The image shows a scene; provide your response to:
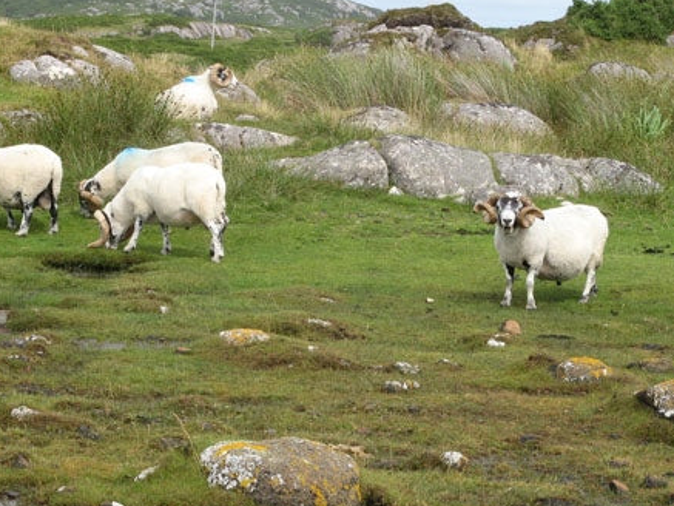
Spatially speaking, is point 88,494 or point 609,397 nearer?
point 88,494

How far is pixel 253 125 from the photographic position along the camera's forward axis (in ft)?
114

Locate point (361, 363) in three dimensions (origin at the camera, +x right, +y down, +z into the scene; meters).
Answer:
(0.26, 1.16, 13.23)

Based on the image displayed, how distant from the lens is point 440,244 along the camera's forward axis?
2324cm

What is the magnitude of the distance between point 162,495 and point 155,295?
28.9 ft

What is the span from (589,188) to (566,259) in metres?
12.3

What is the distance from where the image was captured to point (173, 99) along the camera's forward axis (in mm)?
33490

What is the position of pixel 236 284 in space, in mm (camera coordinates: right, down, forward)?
(-1490, 470, 18543)

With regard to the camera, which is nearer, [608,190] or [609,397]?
[609,397]

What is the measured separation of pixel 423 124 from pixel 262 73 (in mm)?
10047

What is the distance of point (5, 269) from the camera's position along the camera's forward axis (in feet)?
60.9

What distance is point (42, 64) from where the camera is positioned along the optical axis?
122 feet

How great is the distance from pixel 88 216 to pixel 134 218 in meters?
3.34

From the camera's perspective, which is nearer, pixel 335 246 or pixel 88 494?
pixel 88 494

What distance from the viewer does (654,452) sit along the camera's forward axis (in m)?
10.3

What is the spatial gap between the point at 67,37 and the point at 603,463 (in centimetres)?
3397

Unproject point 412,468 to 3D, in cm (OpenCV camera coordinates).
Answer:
(57, 164, 955)

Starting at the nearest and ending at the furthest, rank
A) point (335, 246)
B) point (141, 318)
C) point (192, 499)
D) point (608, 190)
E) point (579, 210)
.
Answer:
point (192, 499), point (141, 318), point (579, 210), point (335, 246), point (608, 190)

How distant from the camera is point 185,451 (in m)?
8.99

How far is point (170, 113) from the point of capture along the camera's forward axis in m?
29.7

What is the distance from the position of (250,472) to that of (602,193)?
22.3 m

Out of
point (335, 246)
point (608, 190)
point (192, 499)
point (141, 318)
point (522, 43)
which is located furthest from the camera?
point (522, 43)

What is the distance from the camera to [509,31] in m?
65.2
